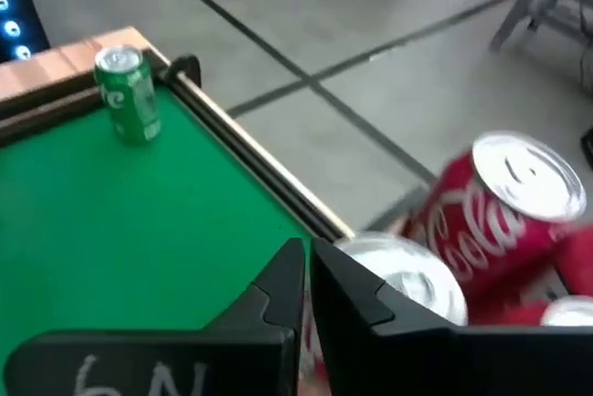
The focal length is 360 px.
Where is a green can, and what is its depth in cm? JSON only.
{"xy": [123, 70], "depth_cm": 41.6}
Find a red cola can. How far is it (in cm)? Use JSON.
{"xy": [494, 216], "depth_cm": 16.9}
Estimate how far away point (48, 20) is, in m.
2.050
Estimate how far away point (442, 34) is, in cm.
244.1
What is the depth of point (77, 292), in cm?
38.0
